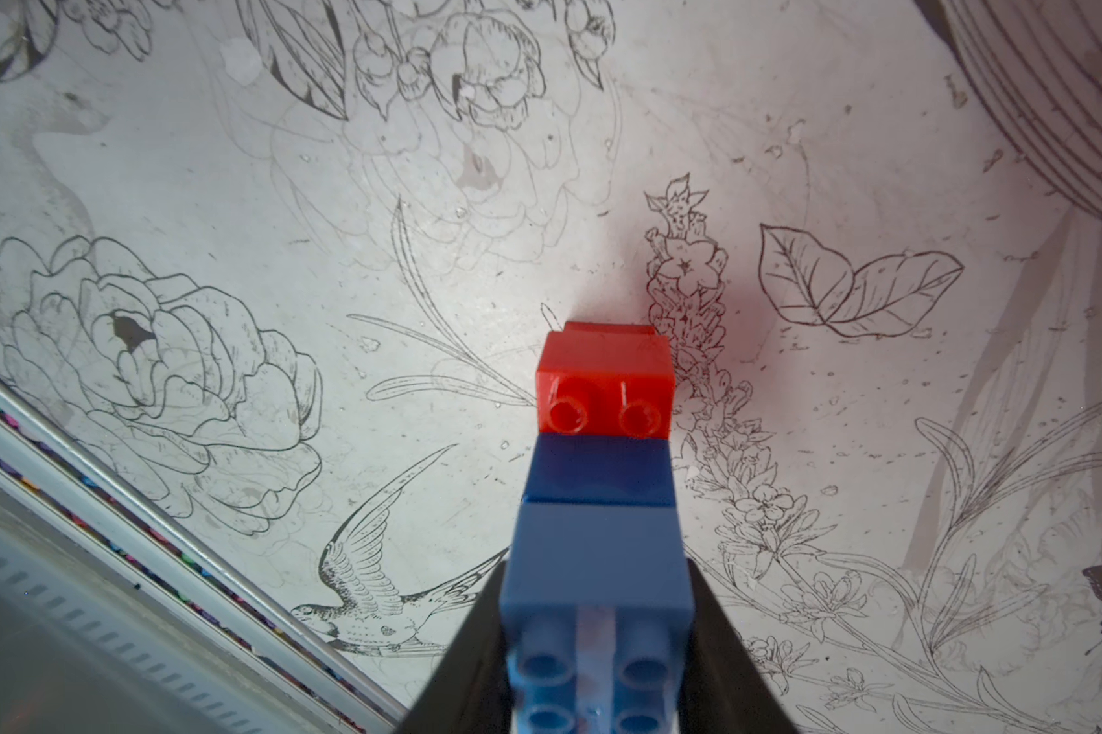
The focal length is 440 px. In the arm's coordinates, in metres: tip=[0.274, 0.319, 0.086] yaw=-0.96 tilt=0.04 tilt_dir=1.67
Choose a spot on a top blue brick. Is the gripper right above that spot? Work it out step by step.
Top blue brick: pixel (597, 561)
Spot straight below the gripper: (597, 587)
Gap right in the picture ~ 0.000 m
Gap up in the picture ~ 0.019 m
Picture right, in the arm's axes = (cos(yaw), sin(yaw)) = (cos(-0.96), sin(-0.96)) = (0.574, -0.819)
Picture up, in the arm's axes = (-sin(yaw), cos(yaw)) = (0.819, 0.574)
Move = gap right * picture right + gap up * picture up = 0.000 * (0.574, -0.819) + 0.019 * (0.819, 0.574) = (0.016, 0.011) m
Target = tip + move = (0.274, 0.319) + (0.016, 0.011) = (0.290, 0.330) m
Distance to move = sqrt(0.016**2 + 0.011**2) = 0.019 m
Lined up (within 0.02 m)? 0.019 < 0.02, so yes
